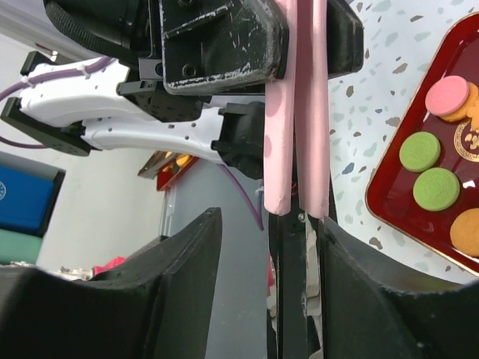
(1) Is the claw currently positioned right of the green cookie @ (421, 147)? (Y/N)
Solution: N
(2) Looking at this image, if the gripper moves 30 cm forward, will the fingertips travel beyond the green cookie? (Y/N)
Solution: Y
